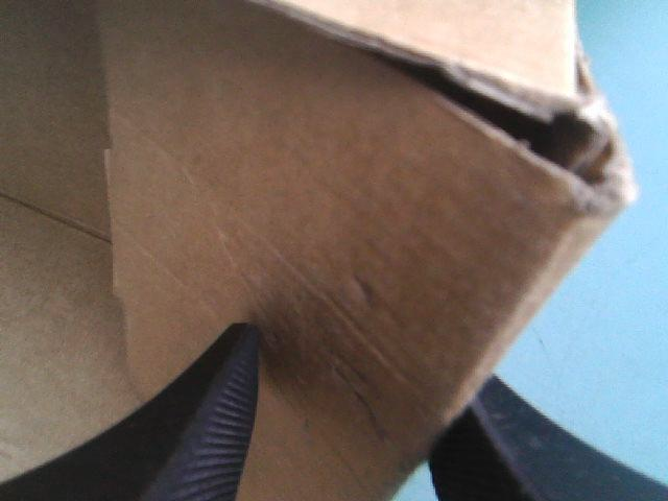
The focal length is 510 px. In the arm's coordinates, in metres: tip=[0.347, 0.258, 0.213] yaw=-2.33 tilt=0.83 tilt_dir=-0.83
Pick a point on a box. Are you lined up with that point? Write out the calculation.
Box: pixel (344, 209)
Going straight down, the gripper lands at: (338, 361)
Gap right in the picture ~ -0.004 m
Gap up in the picture ~ 0.017 m
Picture right, in the arm's axes = (cos(yaw), sin(yaw)) = (cos(-2.33), sin(-2.33)) = (-0.688, -0.725)
Picture up, in the arm's axes = (-sin(yaw), cos(yaw)) = (0.725, -0.688)
Move = gap right * picture right + gap up * picture up = -0.004 * (-0.688, -0.725) + 0.017 * (0.725, -0.688) = (0.015, -0.009) m
Goal = tip + move = (0.347, 0.258) + (0.015, -0.009) = (0.362, 0.249) m
Length of the move = sqrt(0.015**2 + (-0.009)**2) = 0.017 m
Lined up (within 0.02 m)? 0.017 < 0.02, so yes
